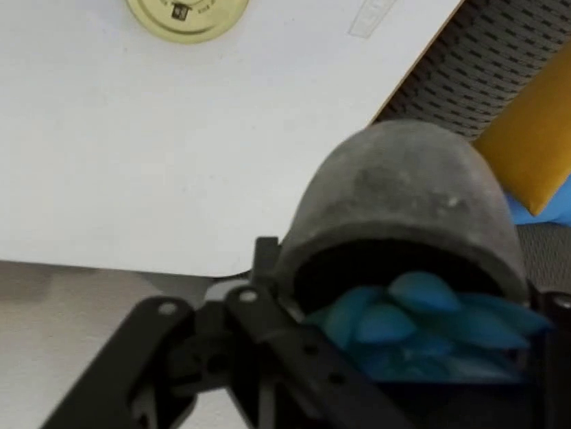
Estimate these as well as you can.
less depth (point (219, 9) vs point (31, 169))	Point (219, 9)
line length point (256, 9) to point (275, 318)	21.9 cm
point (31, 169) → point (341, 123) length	21.2 cm
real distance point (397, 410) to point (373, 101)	29.7 cm
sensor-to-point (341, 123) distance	35.9 cm
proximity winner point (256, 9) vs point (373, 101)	Point (256, 9)
